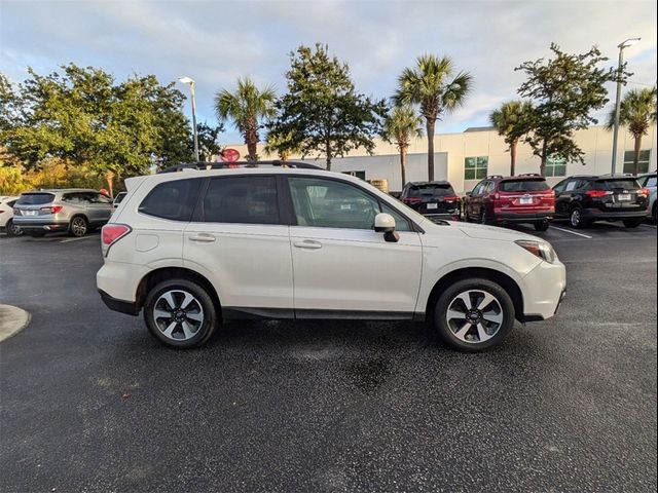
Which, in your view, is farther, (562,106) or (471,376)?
(562,106)

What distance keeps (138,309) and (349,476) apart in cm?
283

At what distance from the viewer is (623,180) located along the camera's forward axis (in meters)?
9.65

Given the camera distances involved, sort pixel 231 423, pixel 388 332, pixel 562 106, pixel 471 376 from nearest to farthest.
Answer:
pixel 231 423 < pixel 471 376 < pixel 388 332 < pixel 562 106

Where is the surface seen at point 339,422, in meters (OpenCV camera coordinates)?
(0.08, 1.24, 2.72)

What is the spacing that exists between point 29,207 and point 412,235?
14.1m

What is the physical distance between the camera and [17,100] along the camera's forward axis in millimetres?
17062

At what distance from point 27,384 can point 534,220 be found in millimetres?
11366

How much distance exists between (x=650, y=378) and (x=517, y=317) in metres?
2.71

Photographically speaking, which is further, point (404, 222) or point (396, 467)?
point (404, 222)

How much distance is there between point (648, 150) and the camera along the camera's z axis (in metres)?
28.4

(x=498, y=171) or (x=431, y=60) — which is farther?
(x=498, y=171)

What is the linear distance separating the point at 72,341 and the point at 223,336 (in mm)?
1683

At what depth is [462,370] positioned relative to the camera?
11.1ft

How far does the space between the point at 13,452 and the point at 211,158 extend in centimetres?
2258

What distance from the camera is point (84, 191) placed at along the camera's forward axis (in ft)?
46.1

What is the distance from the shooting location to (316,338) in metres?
4.19

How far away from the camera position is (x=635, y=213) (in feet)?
20.3

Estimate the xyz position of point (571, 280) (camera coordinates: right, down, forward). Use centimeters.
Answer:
(387, 55, 618)

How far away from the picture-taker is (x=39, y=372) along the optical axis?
359 centimetres

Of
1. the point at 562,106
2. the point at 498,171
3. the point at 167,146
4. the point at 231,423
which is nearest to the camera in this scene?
the point at 231,423

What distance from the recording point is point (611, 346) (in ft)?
12.2

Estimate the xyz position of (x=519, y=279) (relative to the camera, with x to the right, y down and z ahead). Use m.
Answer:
(1.76, 0.31, 3.56)
